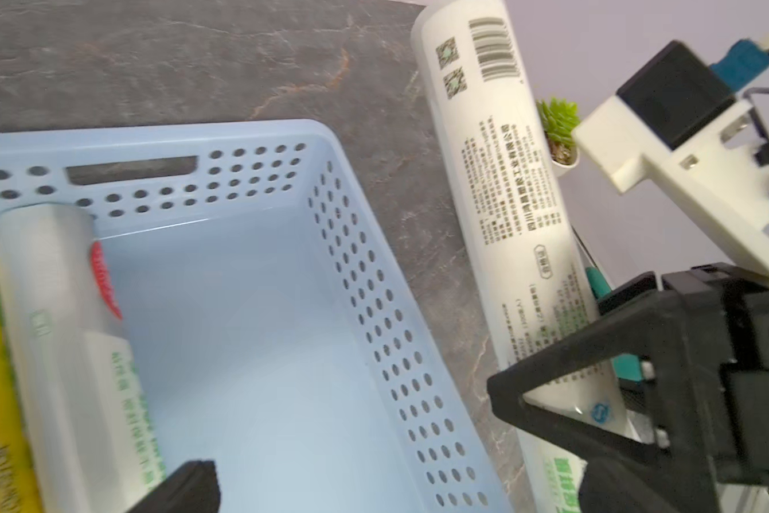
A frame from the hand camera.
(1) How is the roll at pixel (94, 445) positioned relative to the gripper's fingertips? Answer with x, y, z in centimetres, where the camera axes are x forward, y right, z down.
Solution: (9.2, -14.3, 3.3)
